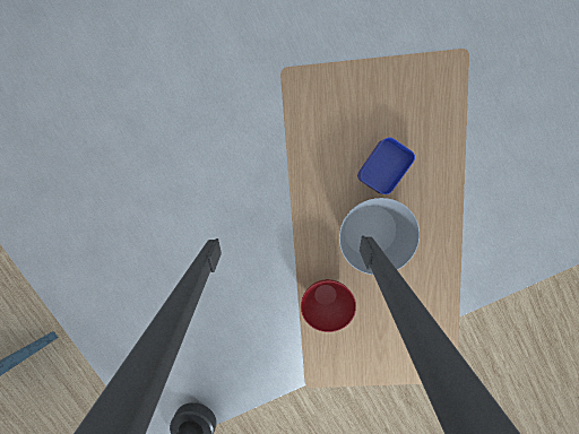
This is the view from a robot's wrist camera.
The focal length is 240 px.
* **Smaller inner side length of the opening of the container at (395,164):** 0.057 m
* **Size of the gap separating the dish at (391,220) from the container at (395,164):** 0.011 m
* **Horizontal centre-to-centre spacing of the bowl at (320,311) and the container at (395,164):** 0.246 m
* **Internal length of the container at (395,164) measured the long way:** 0.076 m
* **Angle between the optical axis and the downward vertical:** 10 deg
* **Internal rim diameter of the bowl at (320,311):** 0.089 m
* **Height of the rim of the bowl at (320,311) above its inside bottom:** 0.042 m
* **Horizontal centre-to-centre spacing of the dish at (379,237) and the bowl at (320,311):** 0.141 m
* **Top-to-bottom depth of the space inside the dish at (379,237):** 0.047 m
